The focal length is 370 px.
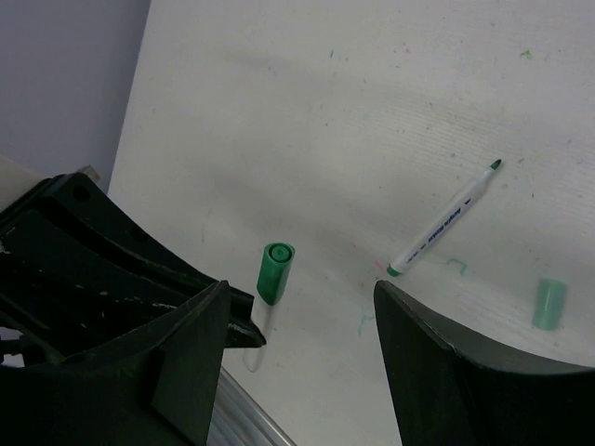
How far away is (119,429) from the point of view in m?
0.060

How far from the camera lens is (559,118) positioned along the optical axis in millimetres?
225

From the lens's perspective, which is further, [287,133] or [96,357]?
[287,133]

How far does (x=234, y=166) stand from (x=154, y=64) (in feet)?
0.791

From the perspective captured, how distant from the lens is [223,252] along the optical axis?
419 mm

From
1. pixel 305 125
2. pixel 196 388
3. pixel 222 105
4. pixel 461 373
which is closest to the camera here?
pixel 461 373

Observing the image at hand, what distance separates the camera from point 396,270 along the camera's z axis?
0.279 m

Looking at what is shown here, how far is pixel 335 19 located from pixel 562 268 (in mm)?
274

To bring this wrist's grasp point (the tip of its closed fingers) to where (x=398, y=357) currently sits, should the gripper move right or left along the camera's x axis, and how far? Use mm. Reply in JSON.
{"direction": "right", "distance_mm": 30}

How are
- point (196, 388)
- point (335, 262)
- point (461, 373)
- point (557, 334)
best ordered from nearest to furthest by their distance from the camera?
point (461, 373) → point (196, 388) → point (557, 334) → point (335, 262)

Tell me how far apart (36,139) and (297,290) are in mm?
466

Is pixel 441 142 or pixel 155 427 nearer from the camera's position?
pixel 155 427

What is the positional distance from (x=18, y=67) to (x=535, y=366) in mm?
640

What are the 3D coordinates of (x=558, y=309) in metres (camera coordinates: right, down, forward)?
(0.157, 0.050, 0.223)

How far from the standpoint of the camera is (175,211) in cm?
48.1

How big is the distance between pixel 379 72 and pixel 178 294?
238mm

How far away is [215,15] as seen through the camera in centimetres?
43.7

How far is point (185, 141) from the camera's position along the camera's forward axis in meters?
0.469

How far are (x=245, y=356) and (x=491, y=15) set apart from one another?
1.226ft

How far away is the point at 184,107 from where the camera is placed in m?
0.472

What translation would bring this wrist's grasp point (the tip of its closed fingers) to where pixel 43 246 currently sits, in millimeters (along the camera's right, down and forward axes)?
(-111, -10, 6)

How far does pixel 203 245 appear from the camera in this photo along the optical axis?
0.444 metres

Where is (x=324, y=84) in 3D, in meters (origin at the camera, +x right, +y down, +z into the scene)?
(0.018, -0.133, 0.335)

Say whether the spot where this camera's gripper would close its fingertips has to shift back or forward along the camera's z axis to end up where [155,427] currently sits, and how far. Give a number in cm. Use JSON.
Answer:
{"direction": "back", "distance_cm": 7.5}

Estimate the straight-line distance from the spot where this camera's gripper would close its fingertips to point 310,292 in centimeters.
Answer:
19.8

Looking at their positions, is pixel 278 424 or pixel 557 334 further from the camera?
pixel 278 424

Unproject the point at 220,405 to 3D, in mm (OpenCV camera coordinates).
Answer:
(-95, 200, 410)
